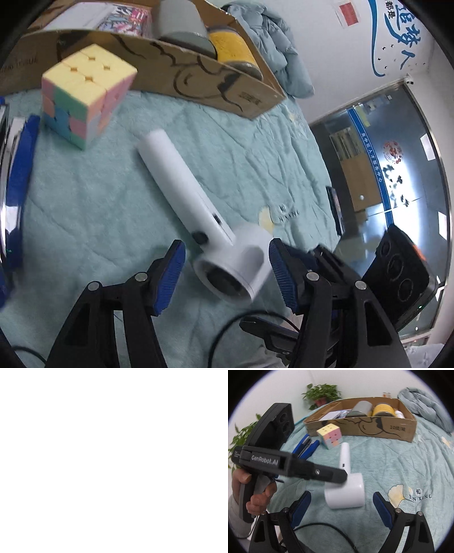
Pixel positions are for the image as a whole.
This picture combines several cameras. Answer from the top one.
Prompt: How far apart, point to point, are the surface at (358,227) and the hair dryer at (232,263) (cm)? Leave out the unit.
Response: 261.3

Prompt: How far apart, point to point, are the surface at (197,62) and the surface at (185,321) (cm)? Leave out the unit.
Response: 25.1

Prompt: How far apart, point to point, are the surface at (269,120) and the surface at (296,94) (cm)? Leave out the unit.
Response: 37.5

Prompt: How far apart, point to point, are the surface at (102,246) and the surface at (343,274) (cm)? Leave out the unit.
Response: 21.6

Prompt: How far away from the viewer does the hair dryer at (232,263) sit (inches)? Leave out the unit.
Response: 4.7

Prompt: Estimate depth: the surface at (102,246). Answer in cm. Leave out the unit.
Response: 10.0

